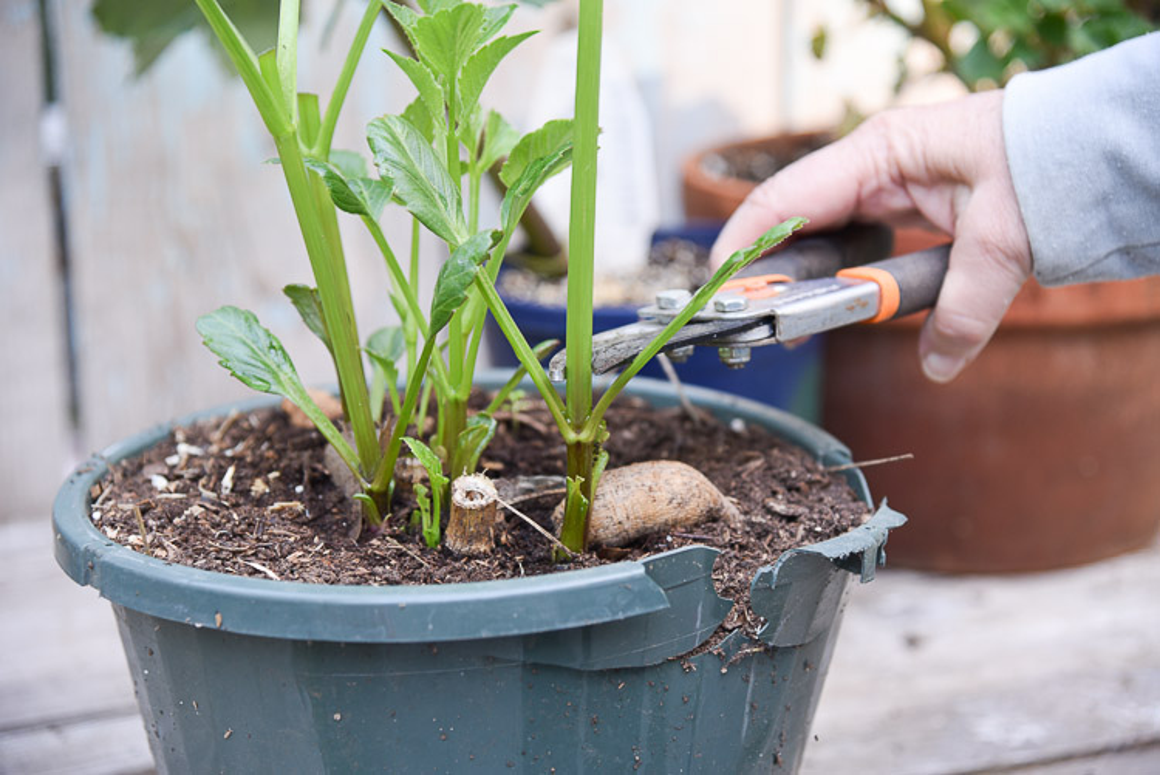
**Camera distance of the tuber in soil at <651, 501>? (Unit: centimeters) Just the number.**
61.7

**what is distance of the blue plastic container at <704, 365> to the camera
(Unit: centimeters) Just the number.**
97.4

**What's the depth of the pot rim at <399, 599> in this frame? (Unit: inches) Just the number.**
21.3

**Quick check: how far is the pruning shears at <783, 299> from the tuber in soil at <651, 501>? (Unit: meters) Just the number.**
0.095

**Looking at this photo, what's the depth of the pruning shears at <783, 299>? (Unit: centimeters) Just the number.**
65.0

